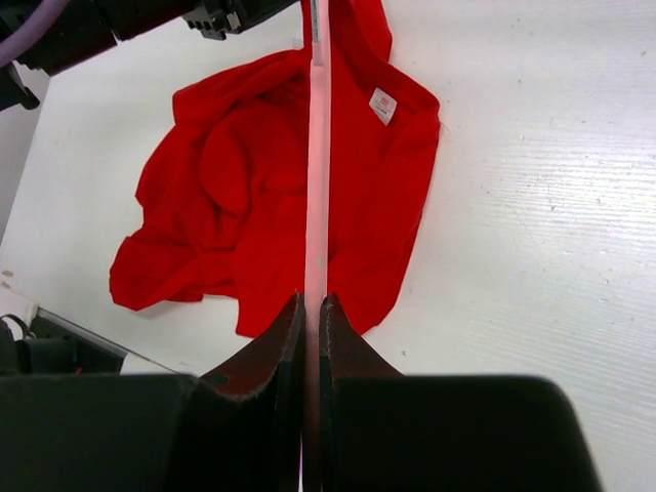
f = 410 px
Q1. The surface at (315, 197) — depth? I need it in centimetres. No need to be exact. Say it as you would aloud.
A1. fifteen centimetres

Q2. Tell me which of the surface at (506, 191) and the surface at (213, 35) is more distant from the lens.
A2. the surface at (506, 191)

Q3. distance from camera to the surface at (224, 209)? I need it in centimetres. No need to be exact. Say it as you would aloud.
A3. forty-two centimetres

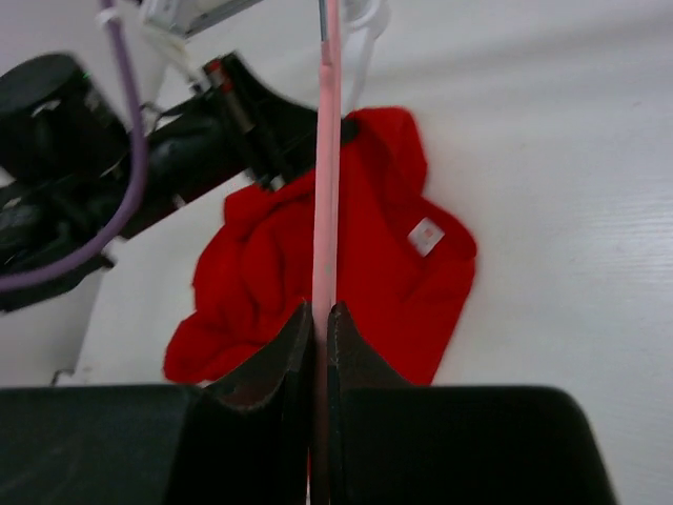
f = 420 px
Q4. The surface at (80, 338) — depth? I need it in centimetres. No need to be exact. Say it as you would aloud.
A4. eighty-one centimetres

Q5. Tell me which of the surface at (493, 399) and the surface at (656, 450) is more distant from the lens.
A5. the surface at (656, 450)

Q6. distance from camera to the surface at (238, 334)? I need it in centimetres. No need to be exact. Say it as you would aloud.
A6. forty-seven centimetres

